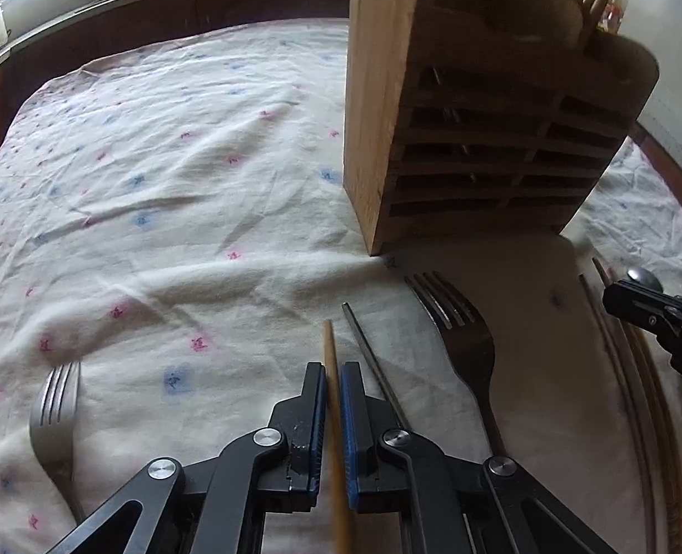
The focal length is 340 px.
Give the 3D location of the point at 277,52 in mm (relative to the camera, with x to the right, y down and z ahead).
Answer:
(-66, -243, 308)

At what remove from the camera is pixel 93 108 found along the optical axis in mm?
246

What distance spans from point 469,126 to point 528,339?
0.102 m

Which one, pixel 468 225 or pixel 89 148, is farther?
pixel 89 148

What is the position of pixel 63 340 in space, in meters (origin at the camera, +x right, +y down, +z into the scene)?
(-0.132, 0.029, 0.122)

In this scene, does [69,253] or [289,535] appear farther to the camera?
[69,253]

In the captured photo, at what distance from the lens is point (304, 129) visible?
22.3 cm

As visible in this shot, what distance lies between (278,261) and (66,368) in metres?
0.116

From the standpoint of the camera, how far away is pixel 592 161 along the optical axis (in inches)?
5.59

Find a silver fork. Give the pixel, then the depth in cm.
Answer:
[53, 415], 9.8 cm

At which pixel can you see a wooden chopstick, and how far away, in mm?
(330, 343), 136 mm

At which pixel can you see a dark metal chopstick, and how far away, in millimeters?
(374, 359), 136 millimeters

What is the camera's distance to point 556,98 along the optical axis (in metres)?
0.104

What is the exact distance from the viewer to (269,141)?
0.696 ft

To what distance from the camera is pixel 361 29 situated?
11.5 centimetres

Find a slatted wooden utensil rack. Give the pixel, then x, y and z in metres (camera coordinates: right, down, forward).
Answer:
(489, 105), at (0.054, -0.062, 0.105)

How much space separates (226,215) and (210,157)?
2.21 inches

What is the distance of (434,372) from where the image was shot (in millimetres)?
135

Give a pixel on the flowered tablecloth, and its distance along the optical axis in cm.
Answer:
(151, 188), 18.1 cm

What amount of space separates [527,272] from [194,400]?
0.176 metres

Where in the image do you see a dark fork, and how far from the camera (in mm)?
[457, 326], 135 mm

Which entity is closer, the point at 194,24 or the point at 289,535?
the point at 289,535

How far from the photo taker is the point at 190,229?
165mm
